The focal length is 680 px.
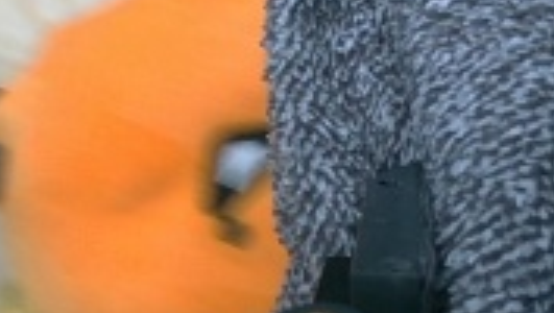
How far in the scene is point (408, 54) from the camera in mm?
97

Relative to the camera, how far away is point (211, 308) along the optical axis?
0.162 metres

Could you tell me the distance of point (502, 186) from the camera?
82mm

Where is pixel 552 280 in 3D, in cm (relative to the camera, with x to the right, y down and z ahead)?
(3.2, 1.5, 7.5)

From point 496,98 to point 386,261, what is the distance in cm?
2.9

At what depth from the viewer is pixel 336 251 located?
0.092m

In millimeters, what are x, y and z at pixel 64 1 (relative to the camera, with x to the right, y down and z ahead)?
(-102, -77, 371)

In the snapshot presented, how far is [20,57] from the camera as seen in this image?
352 millimetres

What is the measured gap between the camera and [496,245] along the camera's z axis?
0.261ft

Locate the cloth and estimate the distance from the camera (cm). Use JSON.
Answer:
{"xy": [549, 82], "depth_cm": 8.6}

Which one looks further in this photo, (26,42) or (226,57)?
(26,42)

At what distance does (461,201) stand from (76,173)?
0.118 metres

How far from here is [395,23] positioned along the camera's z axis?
0.100 m

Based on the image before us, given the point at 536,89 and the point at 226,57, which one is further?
the point at 226,57

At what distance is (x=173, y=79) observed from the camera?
6.87 inches

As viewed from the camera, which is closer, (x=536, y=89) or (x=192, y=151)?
(x=536, y=89)

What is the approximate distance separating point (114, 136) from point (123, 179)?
0.011m
